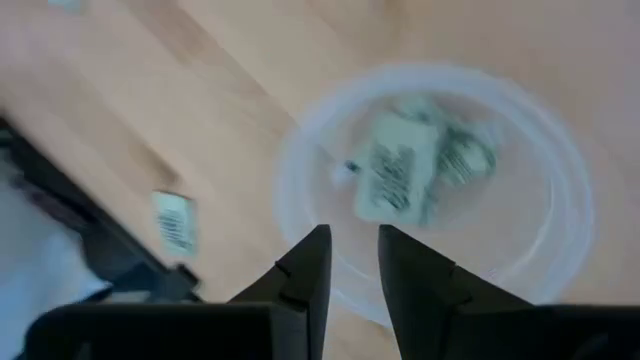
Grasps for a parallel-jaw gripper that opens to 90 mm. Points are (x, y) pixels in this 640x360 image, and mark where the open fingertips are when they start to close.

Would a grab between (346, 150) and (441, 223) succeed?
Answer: Yes

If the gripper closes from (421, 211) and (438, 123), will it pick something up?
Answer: No

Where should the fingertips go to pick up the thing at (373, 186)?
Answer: [[360, 227], [460, 93]]

